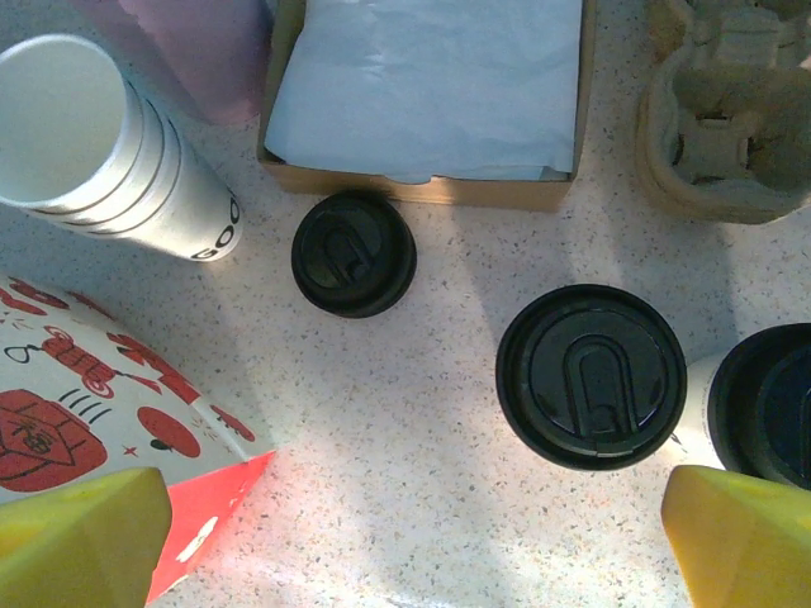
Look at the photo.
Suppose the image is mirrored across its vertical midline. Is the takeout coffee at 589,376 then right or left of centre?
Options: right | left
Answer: left
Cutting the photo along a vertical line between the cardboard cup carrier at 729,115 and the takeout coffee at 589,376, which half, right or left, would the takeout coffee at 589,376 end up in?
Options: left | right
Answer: left
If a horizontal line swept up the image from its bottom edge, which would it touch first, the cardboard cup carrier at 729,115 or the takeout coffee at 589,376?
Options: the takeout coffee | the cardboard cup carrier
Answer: the takeout coffee
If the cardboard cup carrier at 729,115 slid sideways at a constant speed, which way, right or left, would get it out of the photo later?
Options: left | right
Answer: left
